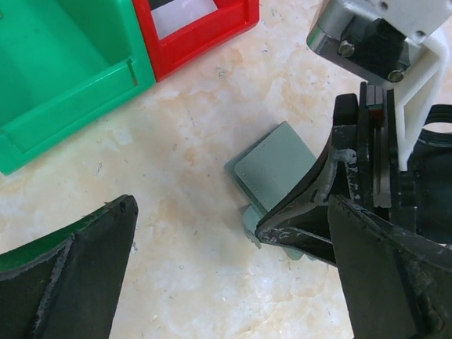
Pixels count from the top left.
Q1. Which half of the frame is the worse place to drop a tool that must not touch the part of the green plastic bin @ (26, 74), right or left?
1: right
2: left
A1. 2

Q2. Is a leftward sweep from the image centre the one that risks meeting the green plastic bin @ (26, 74)?
1: yes
2: no
A2. 1

